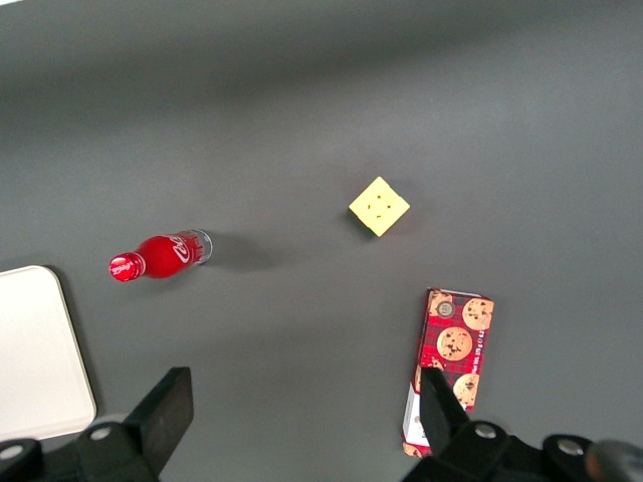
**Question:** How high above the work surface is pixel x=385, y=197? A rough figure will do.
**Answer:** 2 inches.

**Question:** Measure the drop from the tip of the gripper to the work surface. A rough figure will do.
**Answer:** 16 inches.

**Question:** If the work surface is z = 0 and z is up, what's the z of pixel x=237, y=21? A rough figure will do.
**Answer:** 0 inches.

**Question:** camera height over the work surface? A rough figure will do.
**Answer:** 22 inches.

